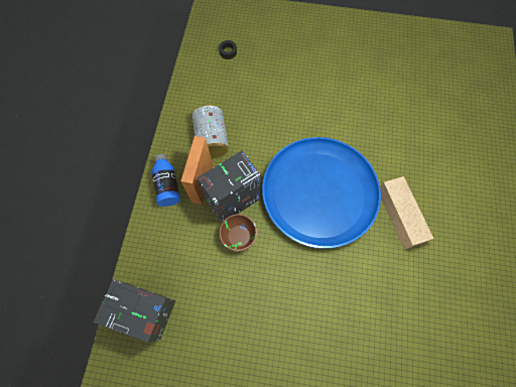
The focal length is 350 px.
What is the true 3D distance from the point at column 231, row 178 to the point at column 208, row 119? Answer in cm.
~20.7 cm.
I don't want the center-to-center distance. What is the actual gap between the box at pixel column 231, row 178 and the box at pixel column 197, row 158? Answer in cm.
~1.0 cm.
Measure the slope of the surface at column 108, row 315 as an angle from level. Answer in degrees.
~0°.
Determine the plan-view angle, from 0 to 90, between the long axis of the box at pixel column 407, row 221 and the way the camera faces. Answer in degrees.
~18°.
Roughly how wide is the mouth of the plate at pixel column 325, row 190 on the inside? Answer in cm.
~26.1 cm.
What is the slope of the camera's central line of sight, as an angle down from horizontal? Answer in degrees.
~70°.
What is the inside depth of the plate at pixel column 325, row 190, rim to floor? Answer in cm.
~3.0 cm.
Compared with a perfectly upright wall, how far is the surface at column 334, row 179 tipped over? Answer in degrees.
~90°.
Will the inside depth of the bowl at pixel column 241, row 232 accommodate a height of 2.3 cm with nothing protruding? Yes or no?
Yes.
